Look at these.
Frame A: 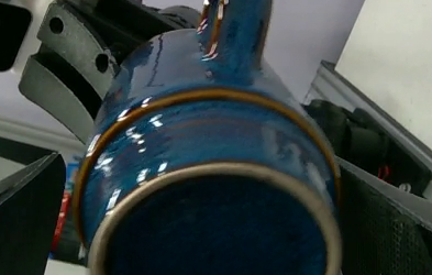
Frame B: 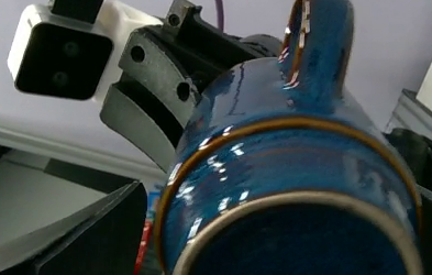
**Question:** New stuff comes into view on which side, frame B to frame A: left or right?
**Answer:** Right.

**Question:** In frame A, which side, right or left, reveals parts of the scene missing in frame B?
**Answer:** Right.

